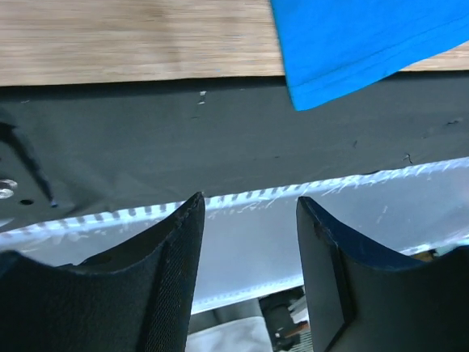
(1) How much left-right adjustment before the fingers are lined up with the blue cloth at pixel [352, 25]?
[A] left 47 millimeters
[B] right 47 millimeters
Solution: B
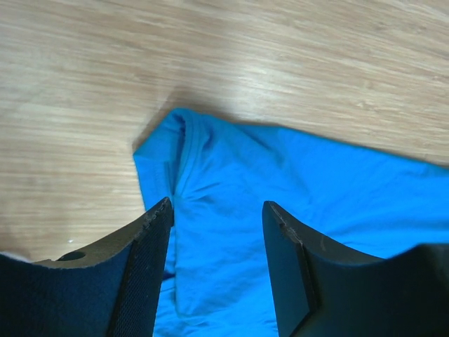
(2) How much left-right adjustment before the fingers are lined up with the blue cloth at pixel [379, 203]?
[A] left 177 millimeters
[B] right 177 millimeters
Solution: B
